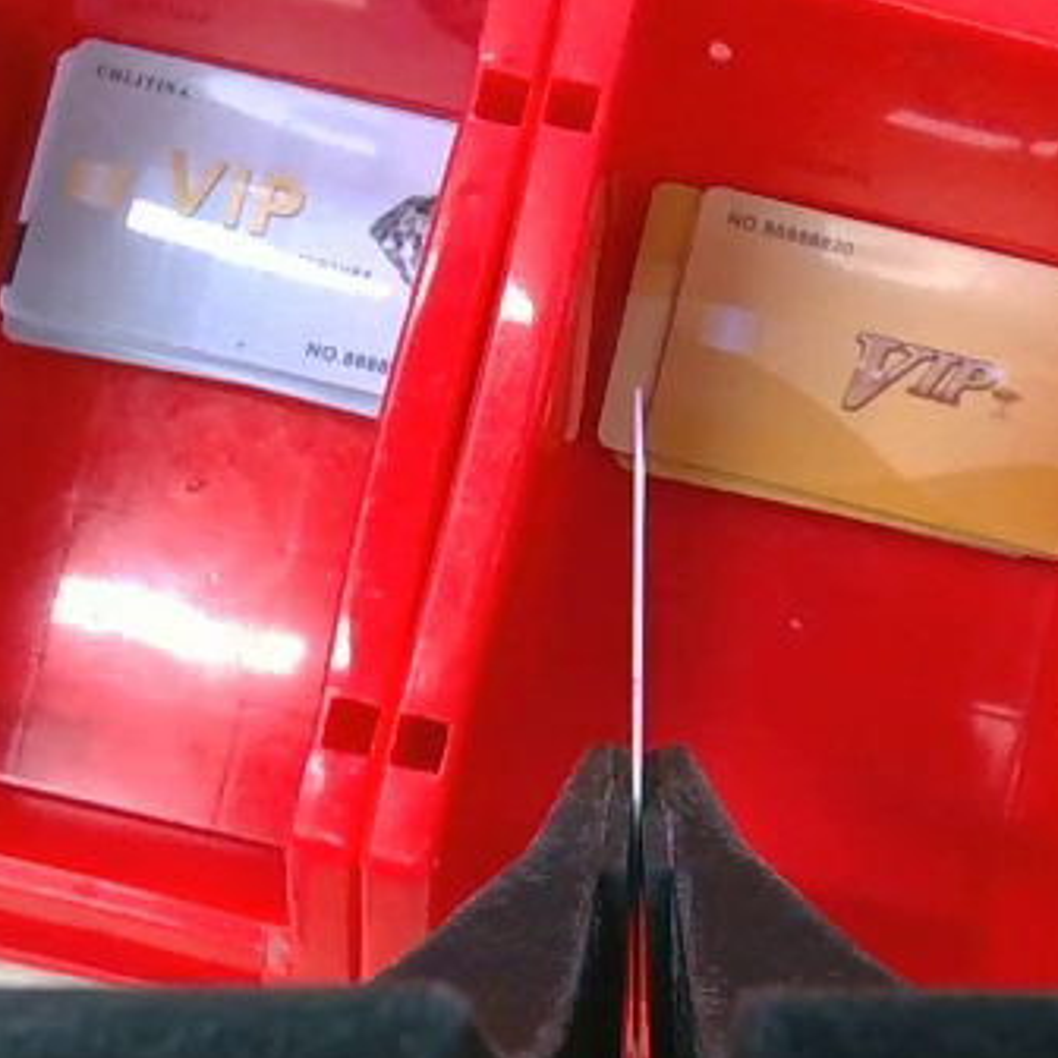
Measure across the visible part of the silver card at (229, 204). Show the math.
Actual size ≈ 5.7 cm
Edge pixels: (191, 372), (259, 77)
Size in pixels = sqrt((259 - 191)^2 + (372 - 77)^2) = 303 px
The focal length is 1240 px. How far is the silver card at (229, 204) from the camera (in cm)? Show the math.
Distance = focal length * actual size / size in pixels = 1240 * 5.7 / 303 = 23.3 cm
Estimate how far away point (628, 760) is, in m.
0.14
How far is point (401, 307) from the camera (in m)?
0.23
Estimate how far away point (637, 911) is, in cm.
9.7
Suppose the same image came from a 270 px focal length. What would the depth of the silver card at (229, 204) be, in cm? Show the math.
Distance = focal length * actual size / size in pixels = 270 * 5.7 / 303 = 5.1 cm
